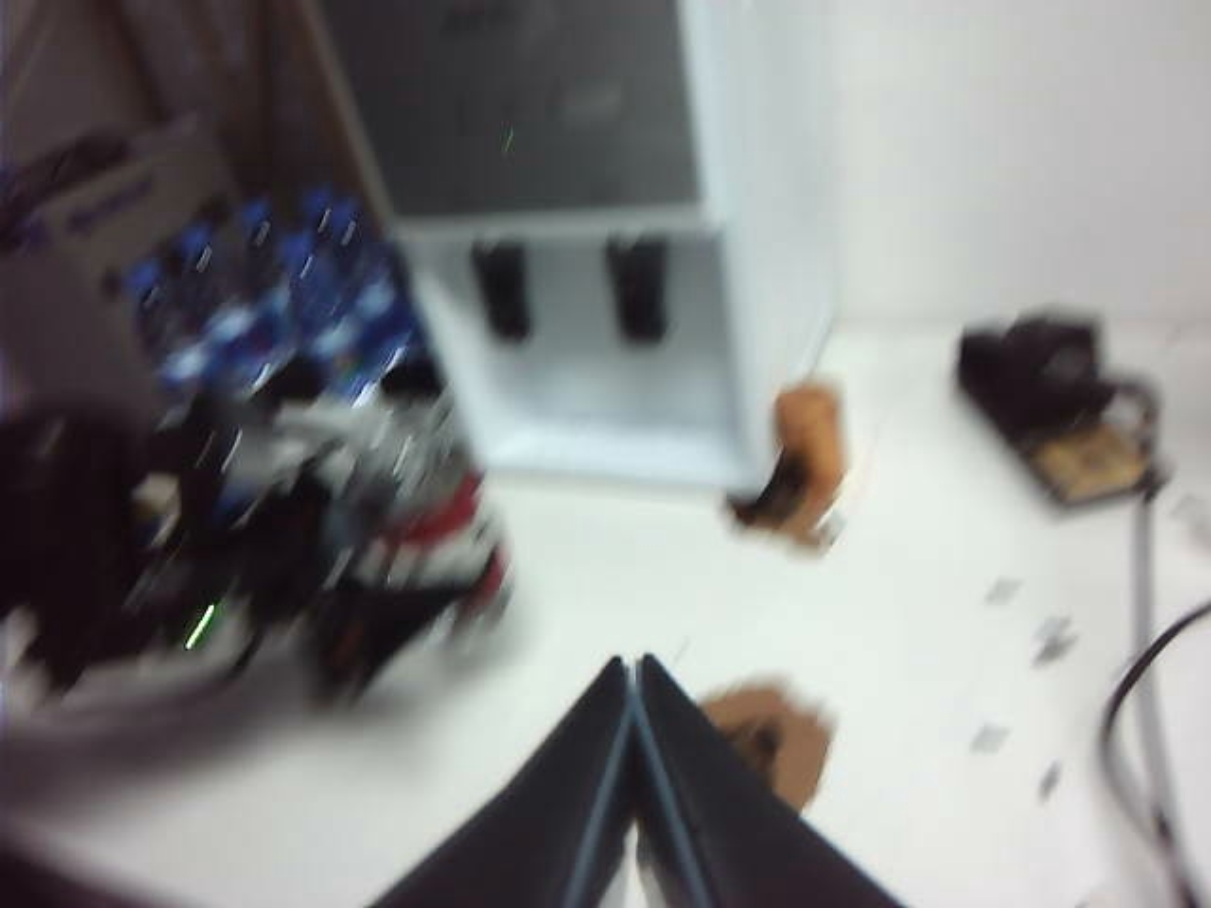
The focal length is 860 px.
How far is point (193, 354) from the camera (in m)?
0.869
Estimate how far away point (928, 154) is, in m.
0.687
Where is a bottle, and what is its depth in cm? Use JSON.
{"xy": [424, 521], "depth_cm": 44.6}
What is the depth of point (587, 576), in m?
0.604
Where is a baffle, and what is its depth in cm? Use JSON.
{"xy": [504, 288], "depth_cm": 59.8}
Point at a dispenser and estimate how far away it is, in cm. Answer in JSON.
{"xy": [570, 116], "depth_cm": 49.0}
